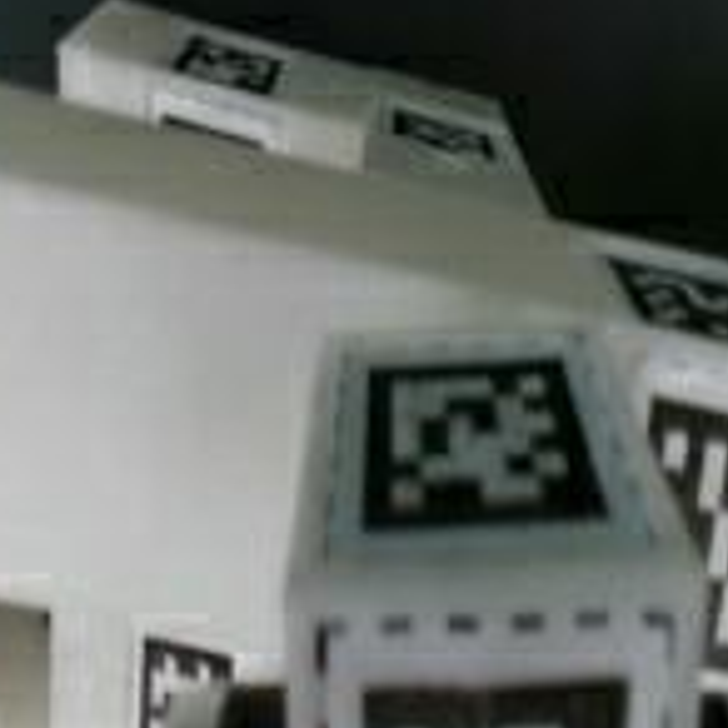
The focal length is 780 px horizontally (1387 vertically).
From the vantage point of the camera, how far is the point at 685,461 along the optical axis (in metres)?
0.098

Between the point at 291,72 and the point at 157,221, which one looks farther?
the point at 291,72

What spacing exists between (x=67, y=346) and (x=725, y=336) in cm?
8.2

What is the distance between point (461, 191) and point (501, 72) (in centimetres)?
7.0

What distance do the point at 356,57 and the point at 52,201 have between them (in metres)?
0.104

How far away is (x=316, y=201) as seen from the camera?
107 mm

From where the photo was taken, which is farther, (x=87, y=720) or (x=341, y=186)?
(x=87, y=720)

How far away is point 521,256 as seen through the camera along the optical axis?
10.4 centimetres

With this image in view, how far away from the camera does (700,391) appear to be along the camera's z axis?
0.096m

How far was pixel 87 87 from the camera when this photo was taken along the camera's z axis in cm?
15.8

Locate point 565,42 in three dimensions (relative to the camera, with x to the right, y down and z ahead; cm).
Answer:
(4.8, -4.3, 18.4)

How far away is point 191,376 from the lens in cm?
9.7

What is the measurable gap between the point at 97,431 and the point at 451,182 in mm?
59

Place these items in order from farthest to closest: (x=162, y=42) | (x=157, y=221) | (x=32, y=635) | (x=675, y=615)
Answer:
(x=32, y=635)
(x=162, y=42)
(x=157, y=221)
(x=675, y=615)

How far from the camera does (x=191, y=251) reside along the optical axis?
0.094m

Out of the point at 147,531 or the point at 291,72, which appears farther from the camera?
the point at 291,72

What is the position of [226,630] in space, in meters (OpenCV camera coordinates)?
(-0.017, 0.019, 0.103)

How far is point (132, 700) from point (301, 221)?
109mm

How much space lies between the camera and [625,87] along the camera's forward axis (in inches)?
7.31

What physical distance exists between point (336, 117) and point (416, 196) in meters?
0.047

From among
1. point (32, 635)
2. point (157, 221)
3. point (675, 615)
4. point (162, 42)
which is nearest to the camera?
point (675, 615)

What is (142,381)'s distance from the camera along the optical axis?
0.097 metres

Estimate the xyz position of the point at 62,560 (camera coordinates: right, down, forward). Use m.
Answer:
(-0.037, 0.014, 0.102)
